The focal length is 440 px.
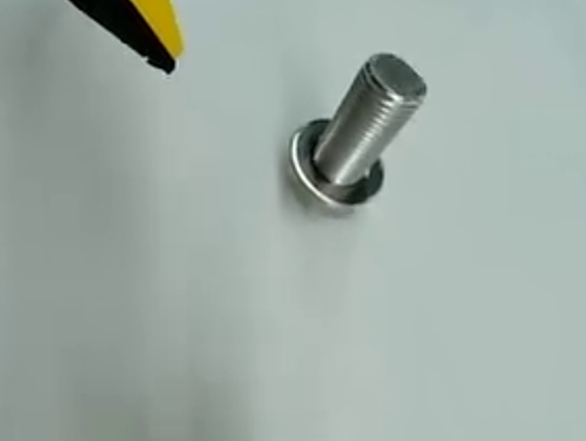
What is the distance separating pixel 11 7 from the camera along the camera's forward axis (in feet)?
0.589

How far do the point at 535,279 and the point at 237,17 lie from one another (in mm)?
188

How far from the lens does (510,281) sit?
0.614ft

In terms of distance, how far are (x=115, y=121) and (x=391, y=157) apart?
11.6cm

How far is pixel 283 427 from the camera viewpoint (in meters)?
0.135

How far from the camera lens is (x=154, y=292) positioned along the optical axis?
5.55 inches

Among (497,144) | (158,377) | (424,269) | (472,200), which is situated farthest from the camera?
(497,144)

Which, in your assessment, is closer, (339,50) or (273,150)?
(273,150)

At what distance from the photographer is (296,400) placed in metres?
0.140

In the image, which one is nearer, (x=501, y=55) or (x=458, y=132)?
(x=458, y=132)

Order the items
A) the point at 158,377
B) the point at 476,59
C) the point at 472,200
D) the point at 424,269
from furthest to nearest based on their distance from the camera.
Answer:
the point at 476,59 → the point at 472,200 → the point at 424,269 → the point at 158,377

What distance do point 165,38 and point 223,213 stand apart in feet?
0.239

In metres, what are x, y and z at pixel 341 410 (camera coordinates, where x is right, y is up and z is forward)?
(0.019, -0.064, 0.143)

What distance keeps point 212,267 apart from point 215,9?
135mm

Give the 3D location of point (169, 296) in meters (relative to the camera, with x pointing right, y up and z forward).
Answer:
(-0.041, -0.025, 0.142)

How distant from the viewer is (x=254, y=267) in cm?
15.4

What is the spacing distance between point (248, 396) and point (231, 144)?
0.095 m

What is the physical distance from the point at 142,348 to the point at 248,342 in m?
0.036

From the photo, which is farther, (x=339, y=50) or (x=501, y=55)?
(x=501, y=55)

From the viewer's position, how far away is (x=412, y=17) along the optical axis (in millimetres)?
246

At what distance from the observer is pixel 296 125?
18.4 cm

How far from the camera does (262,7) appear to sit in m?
0.213

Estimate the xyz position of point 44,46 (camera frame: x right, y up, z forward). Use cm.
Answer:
(-10.6, 8.8, 17.2)
